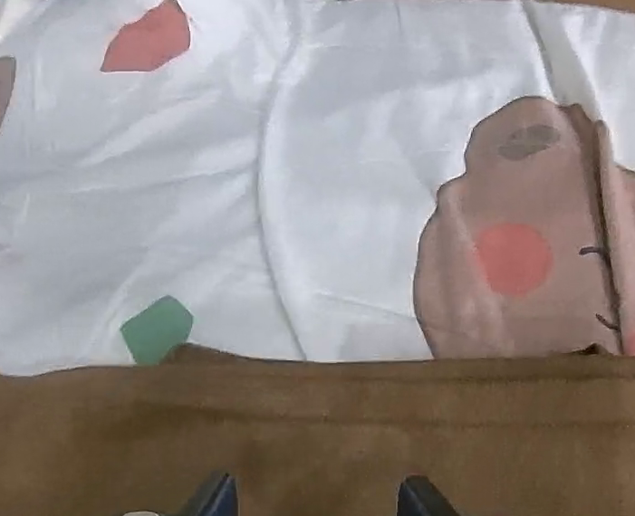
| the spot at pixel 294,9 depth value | 48.3 cm. |
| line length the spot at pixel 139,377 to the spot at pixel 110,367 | 2.2 cm. |
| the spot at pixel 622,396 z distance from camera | 21.8 cm. |
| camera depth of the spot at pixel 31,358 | 35.9 cm. |
